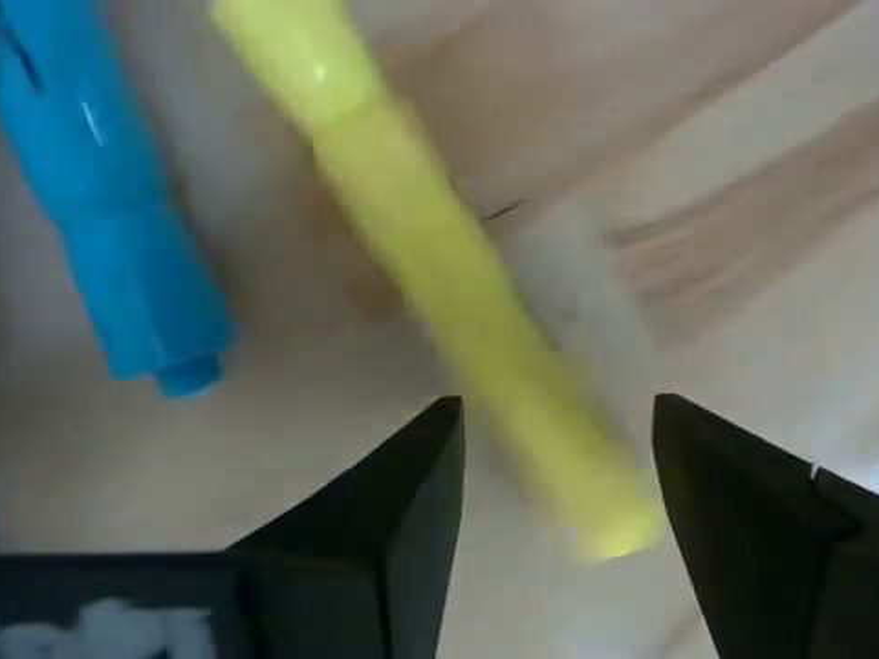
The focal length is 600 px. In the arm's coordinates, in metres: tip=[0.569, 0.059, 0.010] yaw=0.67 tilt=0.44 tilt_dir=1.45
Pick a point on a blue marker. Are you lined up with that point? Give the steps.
Blue marker: pixel (107, 204)
Where the gripper would land: (561, 421)
Gap right in the image ≈ -0.071 m
Gap up in the image ≈ 0.036 m
Image right, in the arm's axes = (cos(yaw), sin(yaw)) = (cos(0.67), sin(0.67)) = (0.784, 0.621)
Image up, in the arm's axes = (-sin(yaw), cos(yaw)) = (-0.621, 0.784)
Move = gap right · image right + gap up · image up = -0.071 · (0.784, 0.621) + 0.036 · (-0.621, 0.784) = (-0.078, -0.016) m
Target = tip + move = (0.569, 0.059) + (-0.078, -0.016) = (0.491, 0.043) m
Length of the move = √((-0.078)² + (-0.016)²) = 0.080 m
Lined up (within 0.02 m)? 0.080 ≥ 0.02, so no
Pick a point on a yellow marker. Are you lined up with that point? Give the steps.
Yellow marker: pixel (455, 295)
Where the gripper would land: (561, 421)
Gap right in the image ≈ -0.021 m
Gap up in the image ≈ 0.024 m
Image right, in the arm's axes = (cos(yaw), sin(yaw)) = (cos(0.67), sin(0.67)) = (0.784, 0.621)
Image up, in the arm's axes = (-sin(yaw), cos(yaw)) = (-0.621, 0.784)
Move = gap right · image right + gap up · image up = -0.021 · (0.784, 0.621) + 0.024 · (-0.621, 0.784) = (-0.031, 0.006) m
Target = tip + move = (0.569, 0.059) + (-0.031, 0.006) = (0.538, 0.065) m
Length of the move = √((-0.031)² + 0.006²) = 0.032 m
Lined up (within 0.02 m)? 0.032 ≥ 0.02, so no
